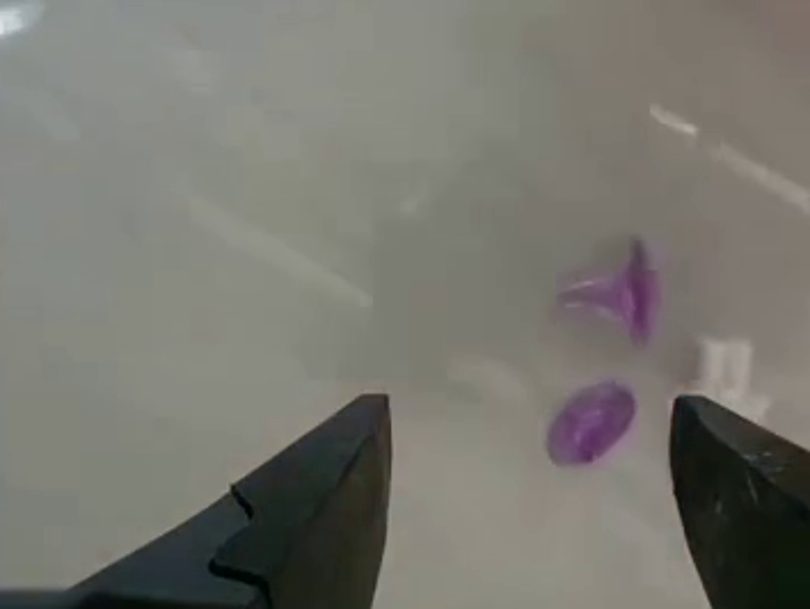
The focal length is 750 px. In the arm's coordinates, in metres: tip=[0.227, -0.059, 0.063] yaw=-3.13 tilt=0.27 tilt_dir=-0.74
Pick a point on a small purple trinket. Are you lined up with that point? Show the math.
Small purple trinket: pixel (598, 415)
Going straight down, the gripper lands at: (579, 339)
Error right in the image ≈ 0.005 m
Error up in the image ≈ -0.018 m
Image right, in the arm's axes = (cos(yaw), sin(yaw)) = (cos(-3.13), sin(-3.13)) = (-1.000, -0.012)
Image up, in the arm's axes = (-sin(yaw), cos(yaw)) = (0.012, -1.000)
Move = error right × image right + error up × image up = 0.005 × (-1.000, -0.012) + (-0.018) × (0.012, -1.000) = (-0.005, 0.018) m
Target = tip + move = (0.227, -0.059) + (-0.005, 0.018) = (0.222, -0.041) m
Distance to move = √((-0.005)² + 0.018²) = 0.019 m
Lined up (within 0.02 m)? 0.019 < 0.02, so yes
